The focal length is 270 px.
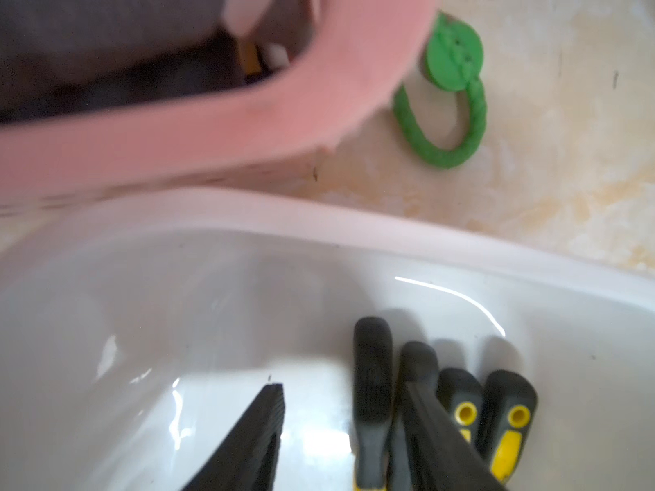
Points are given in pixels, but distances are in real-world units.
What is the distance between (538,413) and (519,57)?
137 millimetres

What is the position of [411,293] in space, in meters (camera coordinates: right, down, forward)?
(0.034, 0.018, 0.111)

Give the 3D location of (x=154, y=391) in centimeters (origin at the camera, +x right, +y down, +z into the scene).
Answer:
(-6.4, 5.1, 10.7)

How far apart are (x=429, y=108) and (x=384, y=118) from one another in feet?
0.06

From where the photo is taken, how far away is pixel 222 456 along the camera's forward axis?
0.212ft

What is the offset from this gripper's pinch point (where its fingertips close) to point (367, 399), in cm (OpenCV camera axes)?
(0.9, 0.1, 0.0)

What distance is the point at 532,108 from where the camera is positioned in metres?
0.11

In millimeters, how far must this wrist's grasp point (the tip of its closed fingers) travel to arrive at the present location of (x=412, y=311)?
42

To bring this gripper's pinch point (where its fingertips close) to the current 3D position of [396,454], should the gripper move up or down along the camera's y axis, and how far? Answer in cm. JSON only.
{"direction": "down", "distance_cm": 2.1}

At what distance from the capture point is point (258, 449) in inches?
2.84

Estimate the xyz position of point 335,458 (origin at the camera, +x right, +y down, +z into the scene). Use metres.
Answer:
(0.003, 0.083, 0.115)

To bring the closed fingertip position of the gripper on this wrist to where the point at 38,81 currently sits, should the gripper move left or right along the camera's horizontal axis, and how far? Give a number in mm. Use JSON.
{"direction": "left", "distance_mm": 52}

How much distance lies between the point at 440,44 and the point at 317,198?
68 mm

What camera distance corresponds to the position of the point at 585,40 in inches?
4.13

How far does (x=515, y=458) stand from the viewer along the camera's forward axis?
0.335ft

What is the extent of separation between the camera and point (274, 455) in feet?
0.29

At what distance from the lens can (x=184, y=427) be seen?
0.11m

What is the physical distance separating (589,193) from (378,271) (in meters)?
0.09

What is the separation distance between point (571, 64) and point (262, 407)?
0.539ft

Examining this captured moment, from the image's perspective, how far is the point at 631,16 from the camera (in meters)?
0.10

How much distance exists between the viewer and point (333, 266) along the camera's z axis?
0.11m

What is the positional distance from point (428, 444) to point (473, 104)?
107 mm
